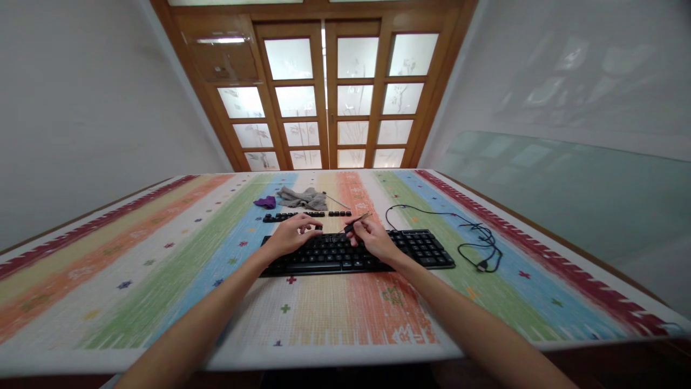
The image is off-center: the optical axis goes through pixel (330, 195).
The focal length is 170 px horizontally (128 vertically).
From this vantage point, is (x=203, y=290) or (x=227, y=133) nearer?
(x=203, y=290)

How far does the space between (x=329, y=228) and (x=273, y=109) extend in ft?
6.776

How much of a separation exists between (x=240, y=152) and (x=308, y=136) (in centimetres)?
93.3

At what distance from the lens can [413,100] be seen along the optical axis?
183.6 centimetres

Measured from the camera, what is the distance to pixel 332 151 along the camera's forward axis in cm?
228.1

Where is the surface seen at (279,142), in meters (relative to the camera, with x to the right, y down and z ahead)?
(-0.654, -0.901, 2.135)

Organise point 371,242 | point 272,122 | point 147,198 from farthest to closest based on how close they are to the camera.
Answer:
point 272,122 → point 147,198 → point 371,242

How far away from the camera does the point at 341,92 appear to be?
1.773 metres

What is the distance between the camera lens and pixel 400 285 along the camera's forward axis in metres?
0.333

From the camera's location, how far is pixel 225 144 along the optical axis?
2.094 metres

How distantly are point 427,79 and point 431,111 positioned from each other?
39.3 centimetres

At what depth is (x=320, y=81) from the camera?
1.688 meters

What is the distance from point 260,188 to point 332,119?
172.8 cm

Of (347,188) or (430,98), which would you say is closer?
(347,188)

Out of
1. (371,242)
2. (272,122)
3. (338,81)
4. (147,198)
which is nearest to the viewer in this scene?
(371,242)

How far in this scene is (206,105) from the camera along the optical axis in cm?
176.2

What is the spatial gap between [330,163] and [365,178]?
1.686 m

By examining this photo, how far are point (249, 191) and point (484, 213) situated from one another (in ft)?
2.901

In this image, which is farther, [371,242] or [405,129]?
[405,129]

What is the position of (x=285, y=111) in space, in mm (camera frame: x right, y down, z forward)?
(-509, -1251, 1893)

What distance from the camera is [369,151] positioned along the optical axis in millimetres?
2236

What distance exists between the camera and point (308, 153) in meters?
2.275

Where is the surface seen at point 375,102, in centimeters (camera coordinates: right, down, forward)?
(48.6, -133.3, 182.1)
